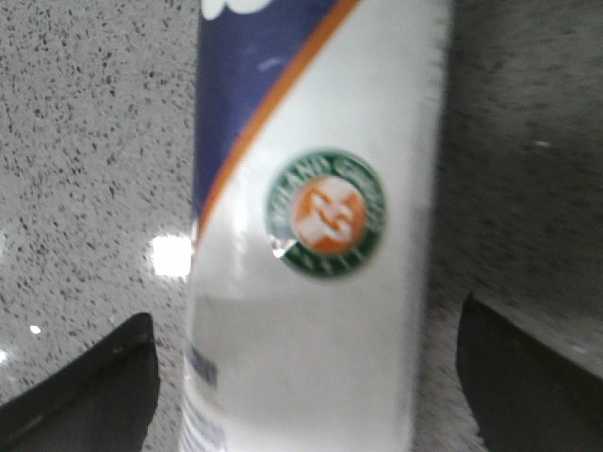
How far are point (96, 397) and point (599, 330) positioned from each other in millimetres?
172

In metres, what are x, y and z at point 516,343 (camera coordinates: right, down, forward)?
(0.043, 0.025, 0.091)

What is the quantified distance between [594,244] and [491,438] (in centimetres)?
10.3

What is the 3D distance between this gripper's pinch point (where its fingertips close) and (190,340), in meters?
0.030

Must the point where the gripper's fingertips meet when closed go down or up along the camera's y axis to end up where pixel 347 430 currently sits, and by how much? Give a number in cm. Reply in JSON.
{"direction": "down", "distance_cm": 2.0}

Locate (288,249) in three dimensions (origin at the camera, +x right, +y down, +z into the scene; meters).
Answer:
(-0.002, 0.008, 0.106)

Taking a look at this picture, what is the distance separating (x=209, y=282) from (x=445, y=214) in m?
0.103

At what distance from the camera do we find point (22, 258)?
210 mm

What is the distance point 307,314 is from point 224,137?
4.5 centimetres

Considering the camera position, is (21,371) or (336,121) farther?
(21,371)

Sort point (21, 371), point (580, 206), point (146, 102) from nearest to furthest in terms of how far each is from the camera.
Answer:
point (580, 206) → point (146, 102) → point (21, 371)

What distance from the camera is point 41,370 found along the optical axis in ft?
0.709

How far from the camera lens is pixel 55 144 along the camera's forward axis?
20.1 centimetres

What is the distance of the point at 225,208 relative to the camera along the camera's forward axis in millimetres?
108

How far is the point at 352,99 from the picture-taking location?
0.332 ft

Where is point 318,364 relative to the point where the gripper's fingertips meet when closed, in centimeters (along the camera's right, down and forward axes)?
(0.2, 0.3, -0.7)

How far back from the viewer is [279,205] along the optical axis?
105mm

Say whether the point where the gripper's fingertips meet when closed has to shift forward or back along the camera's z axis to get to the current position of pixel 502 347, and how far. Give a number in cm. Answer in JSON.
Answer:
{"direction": "back", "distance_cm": 2.4}

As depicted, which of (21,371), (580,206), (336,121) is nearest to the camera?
(336,121)

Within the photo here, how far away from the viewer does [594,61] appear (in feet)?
0.536

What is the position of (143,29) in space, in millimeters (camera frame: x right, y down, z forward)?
(-63, -75, 189)

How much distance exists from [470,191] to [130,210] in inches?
5.46

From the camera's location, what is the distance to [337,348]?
0.109 m

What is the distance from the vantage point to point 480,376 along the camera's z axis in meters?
0.103

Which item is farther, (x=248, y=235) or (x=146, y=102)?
(x=146, y=102)

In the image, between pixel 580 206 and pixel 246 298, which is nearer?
pixel 246 298

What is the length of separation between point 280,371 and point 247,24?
0.079m
